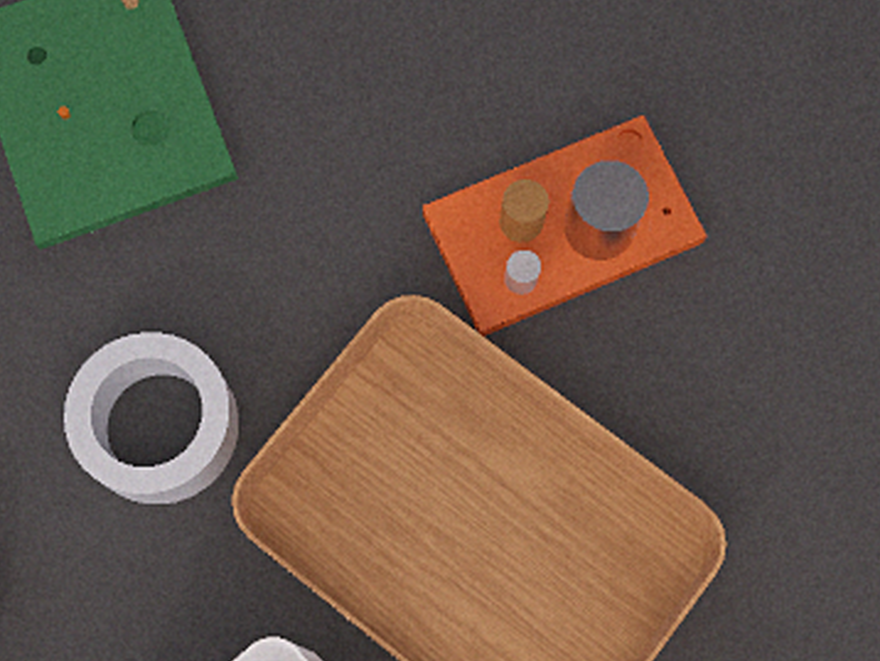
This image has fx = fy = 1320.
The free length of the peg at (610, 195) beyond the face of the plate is 6.0 cm.
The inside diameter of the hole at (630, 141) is 2.0 cm.
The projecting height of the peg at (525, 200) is 4.1 cm.
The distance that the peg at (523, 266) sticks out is 2.8 cm.
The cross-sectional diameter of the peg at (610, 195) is 5.2 cm.
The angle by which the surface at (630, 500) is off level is 1 degree.
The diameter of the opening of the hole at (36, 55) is 1.5 cm.
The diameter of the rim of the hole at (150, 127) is 2.9 cm.
